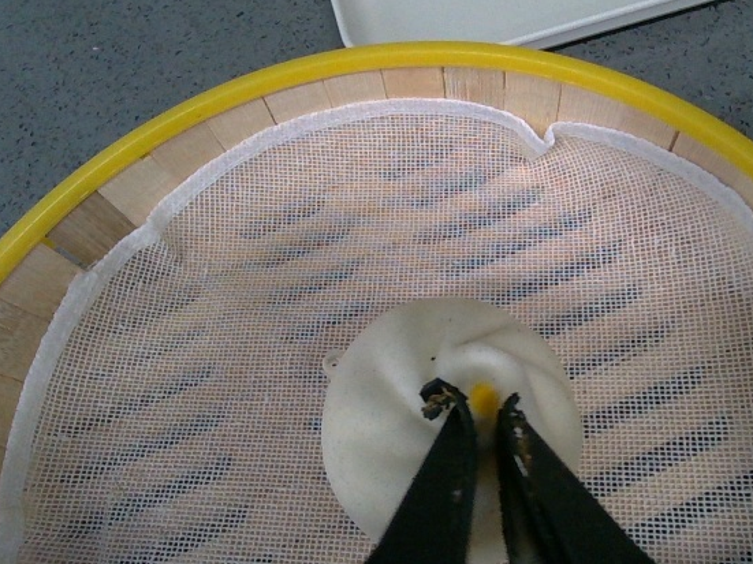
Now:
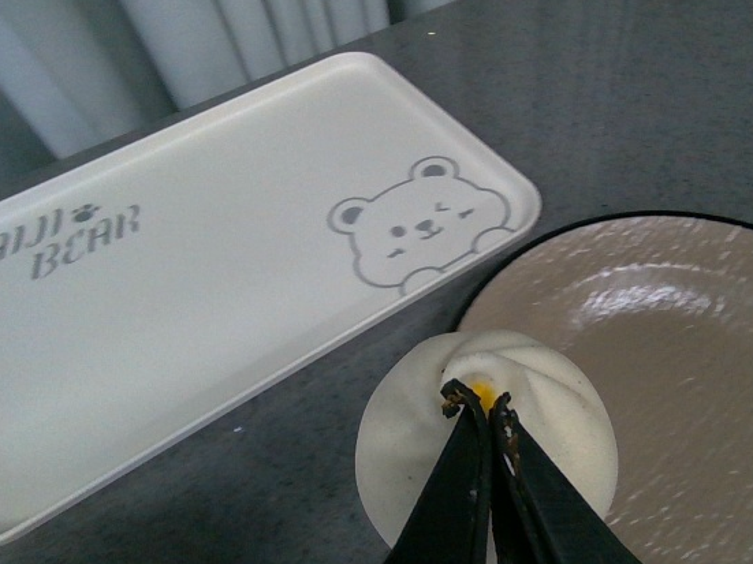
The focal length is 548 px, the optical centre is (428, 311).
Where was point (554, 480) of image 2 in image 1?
on the gripper
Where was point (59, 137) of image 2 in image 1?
out of view
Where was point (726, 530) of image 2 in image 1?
out of view
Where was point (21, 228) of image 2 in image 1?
out of view
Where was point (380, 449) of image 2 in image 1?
moved
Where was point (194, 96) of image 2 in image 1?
out of view
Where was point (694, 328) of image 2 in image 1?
out of view
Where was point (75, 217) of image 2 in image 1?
out of view
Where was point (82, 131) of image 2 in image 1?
out of view
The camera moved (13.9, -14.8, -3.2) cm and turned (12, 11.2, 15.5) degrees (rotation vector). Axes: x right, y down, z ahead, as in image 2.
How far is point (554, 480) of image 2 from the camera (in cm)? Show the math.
In image 1: it moves with the camera, so can't triangulate
Estimated depth ≈ 7.8 cm
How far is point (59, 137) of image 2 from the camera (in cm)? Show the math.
In image 1: out of view, so can't triangulate
Estimated depth ≈ 44.9 cm
